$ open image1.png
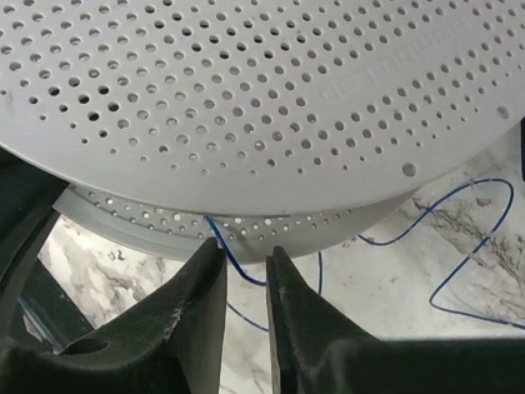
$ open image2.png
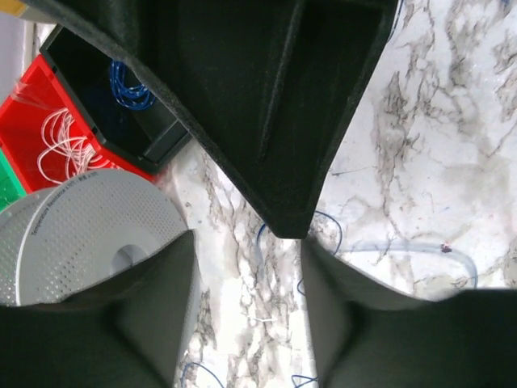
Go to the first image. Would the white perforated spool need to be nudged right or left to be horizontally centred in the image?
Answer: right
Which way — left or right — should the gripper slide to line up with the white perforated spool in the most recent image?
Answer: left
